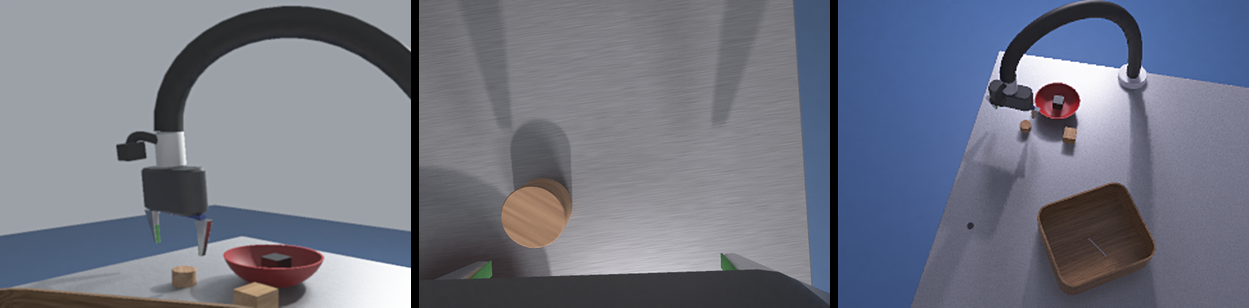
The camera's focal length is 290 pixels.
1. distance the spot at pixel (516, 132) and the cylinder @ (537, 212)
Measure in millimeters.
48 mm
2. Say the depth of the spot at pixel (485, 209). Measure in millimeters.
171 mm
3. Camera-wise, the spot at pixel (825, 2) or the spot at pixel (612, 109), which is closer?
The spot at pixel (612, 109)
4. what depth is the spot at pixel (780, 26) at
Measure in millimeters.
158 mm
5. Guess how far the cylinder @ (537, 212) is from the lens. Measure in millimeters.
150 mm
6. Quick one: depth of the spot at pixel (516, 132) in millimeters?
165 mm
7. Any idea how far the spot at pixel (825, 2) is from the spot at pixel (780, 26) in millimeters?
996 mm
